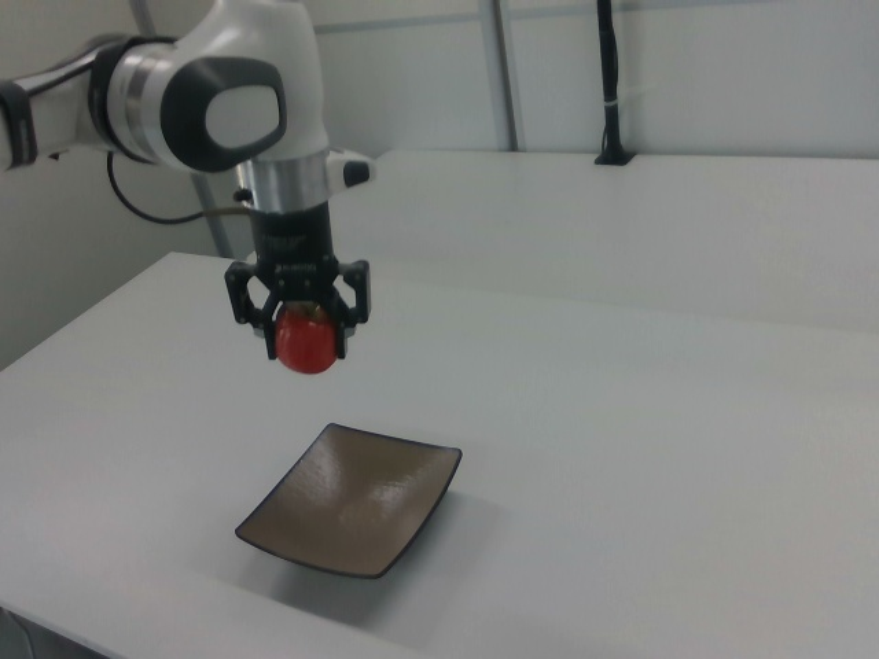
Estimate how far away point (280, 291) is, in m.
0.823
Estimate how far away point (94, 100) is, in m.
0.685
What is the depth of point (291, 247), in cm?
78.0
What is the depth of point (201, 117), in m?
0.638
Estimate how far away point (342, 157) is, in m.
0.782
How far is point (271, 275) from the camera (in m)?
0.823
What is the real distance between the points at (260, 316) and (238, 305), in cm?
2.4
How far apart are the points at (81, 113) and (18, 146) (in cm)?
6.3
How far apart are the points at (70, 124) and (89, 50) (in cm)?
7.3
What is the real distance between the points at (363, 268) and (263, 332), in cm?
13.0
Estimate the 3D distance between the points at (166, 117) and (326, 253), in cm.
21.5
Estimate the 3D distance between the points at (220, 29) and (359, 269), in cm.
25.3
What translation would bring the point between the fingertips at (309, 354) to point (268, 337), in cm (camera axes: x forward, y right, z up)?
-2.0, -3.9, 1.9
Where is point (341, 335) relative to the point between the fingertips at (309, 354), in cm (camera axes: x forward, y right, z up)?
-2.6, 3.6, 2.0
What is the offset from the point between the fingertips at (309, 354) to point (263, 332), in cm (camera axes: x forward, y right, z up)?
-1.8, -4.6, 2.3
